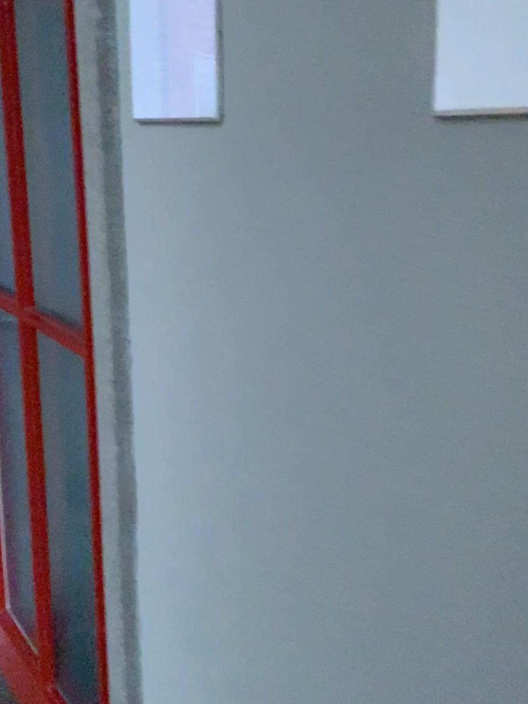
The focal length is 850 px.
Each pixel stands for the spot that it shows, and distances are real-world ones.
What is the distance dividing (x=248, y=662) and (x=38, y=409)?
109 centimetres

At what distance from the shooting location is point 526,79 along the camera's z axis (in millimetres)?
550

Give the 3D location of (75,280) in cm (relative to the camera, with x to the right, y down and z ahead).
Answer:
(-42, -16, 191)

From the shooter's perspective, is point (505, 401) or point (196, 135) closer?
point (505, 401)

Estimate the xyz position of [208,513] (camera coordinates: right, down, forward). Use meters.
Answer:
(-0.07, 0.20, 1.06)

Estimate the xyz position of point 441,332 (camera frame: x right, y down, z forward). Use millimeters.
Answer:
(138, -15, 661)

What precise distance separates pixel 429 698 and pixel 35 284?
1524 millimetres

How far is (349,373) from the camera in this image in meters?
0.77

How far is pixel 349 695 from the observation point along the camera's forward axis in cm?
85

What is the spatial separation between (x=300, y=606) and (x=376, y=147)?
0.48m

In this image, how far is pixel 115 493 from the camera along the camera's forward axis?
1248mm

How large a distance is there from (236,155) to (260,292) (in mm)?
146

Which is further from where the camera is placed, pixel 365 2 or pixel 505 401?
pixel 365 2

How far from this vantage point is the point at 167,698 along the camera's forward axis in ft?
4.03

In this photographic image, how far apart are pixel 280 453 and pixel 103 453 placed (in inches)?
16.9

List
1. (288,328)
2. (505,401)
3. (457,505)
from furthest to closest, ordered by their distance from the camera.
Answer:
1. (288,328)
2. (457,505)
3. (505,401)

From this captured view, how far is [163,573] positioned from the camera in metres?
1.18

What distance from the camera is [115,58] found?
108cm

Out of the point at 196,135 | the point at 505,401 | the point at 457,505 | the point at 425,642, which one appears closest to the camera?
the point at 505,401

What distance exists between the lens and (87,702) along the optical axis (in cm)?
174

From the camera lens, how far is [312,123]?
2.50ft

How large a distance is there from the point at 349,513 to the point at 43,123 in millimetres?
1793

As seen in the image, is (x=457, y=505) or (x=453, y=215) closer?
(x=453, y=215)
